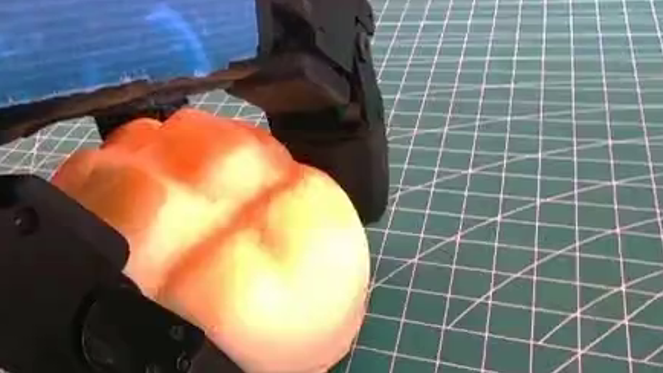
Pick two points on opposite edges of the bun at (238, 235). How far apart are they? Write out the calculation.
Real span: about 7.1 cm
Edge pixels: (119, 128), (354, 340)
Span in pixels = sqrt((354 - 119)^2 + (340 - 128)^2) = 316 px
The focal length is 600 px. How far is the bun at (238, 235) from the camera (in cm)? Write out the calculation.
Distance = focal length * real span / span in pixels = 600 * 7.1 / 316 = 13.5 cm
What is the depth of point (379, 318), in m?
0.15
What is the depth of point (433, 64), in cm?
23.3
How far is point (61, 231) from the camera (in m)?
0.09
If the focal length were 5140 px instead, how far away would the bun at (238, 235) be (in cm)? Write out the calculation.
Distance = focal length * real span / span in pixels = 5140 * 7.1 / 316 = 115.5 cm
